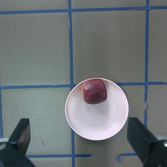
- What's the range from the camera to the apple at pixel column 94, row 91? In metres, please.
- 0.452 m
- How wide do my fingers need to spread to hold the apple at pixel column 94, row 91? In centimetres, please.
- 7.2 cm
